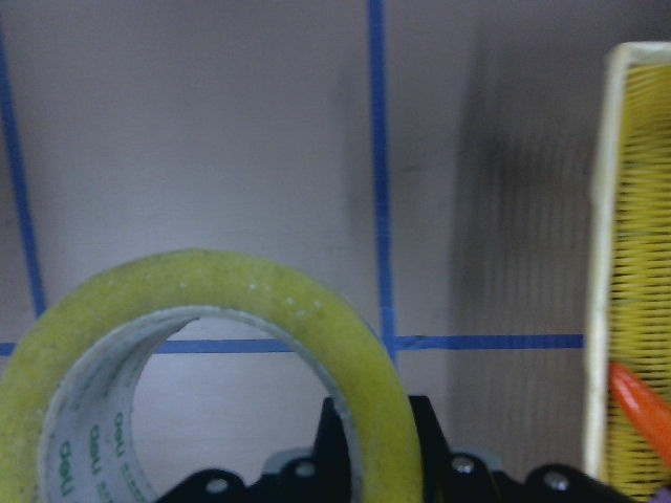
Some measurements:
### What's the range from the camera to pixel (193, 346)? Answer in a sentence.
The camera's distance to pixel (193, 346) comes out to 338 mm.

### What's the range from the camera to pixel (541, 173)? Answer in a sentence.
The camera's distance to pixel (541, 173) comes out to 303 mm.

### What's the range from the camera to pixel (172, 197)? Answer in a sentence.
The camera's distance to pixel (172, 197) comes out to 318 mm.

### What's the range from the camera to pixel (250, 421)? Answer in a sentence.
The camera's distance to pixel (250, 421) comes out to 348 mm.

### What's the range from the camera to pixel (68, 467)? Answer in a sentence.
The camera's distance to pixel (68, 467) comes out to 130 mm.

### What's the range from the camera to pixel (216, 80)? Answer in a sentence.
The camera's distance to pixel (216, 80) comes out to 303 mm.

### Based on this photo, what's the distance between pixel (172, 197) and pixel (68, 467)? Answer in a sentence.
Pixel (68, 467) lies at a distance from pixel (172, 197) of about 214 mm.

